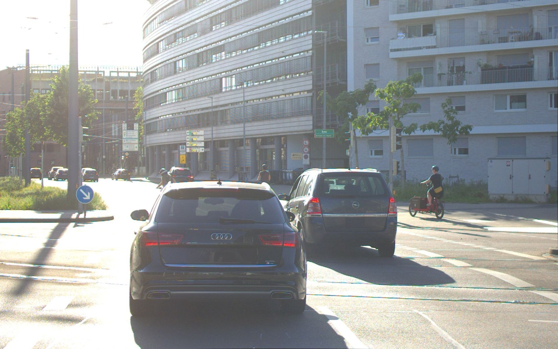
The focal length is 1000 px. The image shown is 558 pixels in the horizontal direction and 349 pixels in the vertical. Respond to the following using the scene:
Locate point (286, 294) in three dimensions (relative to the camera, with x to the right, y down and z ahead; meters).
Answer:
(0.09, 1.15, 9.32)

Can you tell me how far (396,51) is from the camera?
246 feet

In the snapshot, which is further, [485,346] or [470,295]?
[470,295]

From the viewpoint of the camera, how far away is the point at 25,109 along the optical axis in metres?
72.1

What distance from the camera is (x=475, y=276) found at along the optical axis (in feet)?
49.9

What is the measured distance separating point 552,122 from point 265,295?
6161 centimetres

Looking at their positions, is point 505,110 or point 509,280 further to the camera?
point 505,110

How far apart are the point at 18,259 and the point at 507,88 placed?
2170 inches

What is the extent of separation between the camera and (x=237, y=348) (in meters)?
8.94

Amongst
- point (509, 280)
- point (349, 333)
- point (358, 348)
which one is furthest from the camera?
point (509, 280)

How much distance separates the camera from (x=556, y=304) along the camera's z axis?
12408 mm

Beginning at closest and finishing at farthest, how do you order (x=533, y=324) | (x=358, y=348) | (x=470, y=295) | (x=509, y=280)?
(x=358, y=348) < (x=533, y=324) < (x=470, y=295) < (x=509, y=280)

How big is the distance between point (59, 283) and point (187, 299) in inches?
234

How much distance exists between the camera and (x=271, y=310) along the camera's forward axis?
30.7ft

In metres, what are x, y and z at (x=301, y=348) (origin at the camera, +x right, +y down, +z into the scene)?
(0.22, 1.58, 8.93)

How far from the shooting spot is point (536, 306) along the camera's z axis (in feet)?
40.5

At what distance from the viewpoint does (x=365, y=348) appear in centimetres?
898

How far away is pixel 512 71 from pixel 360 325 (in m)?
61.1

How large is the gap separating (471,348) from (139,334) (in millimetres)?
3177

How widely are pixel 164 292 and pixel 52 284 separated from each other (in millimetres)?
5842

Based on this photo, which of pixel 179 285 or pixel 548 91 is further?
pixel 548 91

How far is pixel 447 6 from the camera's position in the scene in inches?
2834

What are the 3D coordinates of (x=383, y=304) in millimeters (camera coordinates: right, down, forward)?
(1308, 1639, 12298)
